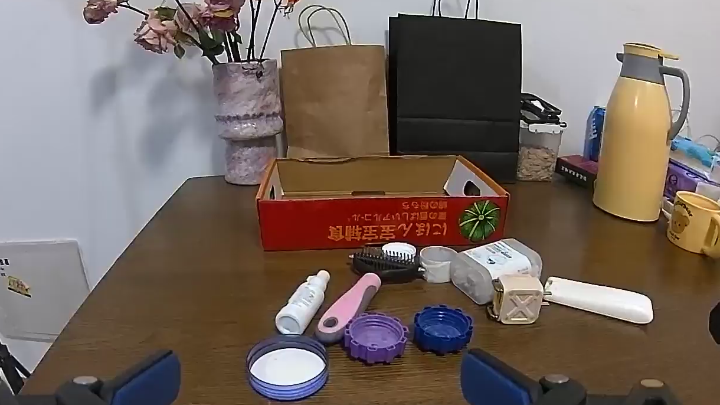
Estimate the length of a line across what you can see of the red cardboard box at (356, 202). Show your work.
True span ≈ 32.8 cm
Endpoints: (255, 205), (510, 198)
Span in pixels = sqrt((510 - 255)^2 + (205 - 198)^2) = 255 px
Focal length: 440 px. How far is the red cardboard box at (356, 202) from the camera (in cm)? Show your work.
Distance = focal length * true span / span in pixels = 440 * 32.8 / 255 = 56.6 cm
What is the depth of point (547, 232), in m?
0.600
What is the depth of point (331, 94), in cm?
82.1
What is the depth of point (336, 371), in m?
0.354
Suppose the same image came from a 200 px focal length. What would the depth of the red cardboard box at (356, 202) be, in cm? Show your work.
Distance = focal length * true span / span in pixels = 200 * 32.8 / 255 = 25.7 cm
